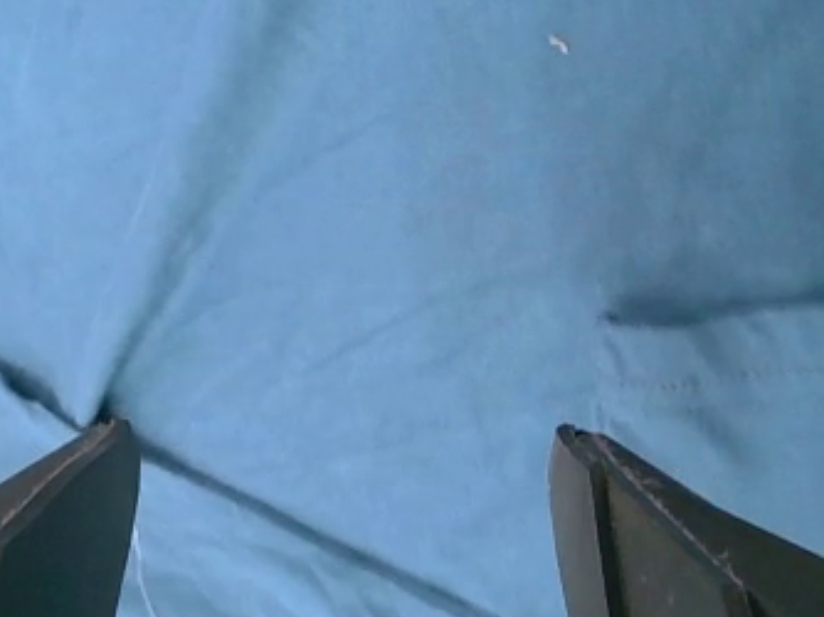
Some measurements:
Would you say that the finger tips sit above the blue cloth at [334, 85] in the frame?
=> no
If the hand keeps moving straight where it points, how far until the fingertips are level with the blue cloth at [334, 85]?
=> 136 mm
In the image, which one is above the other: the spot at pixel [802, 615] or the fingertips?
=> the fingertips
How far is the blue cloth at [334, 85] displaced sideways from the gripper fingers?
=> 5 mm left
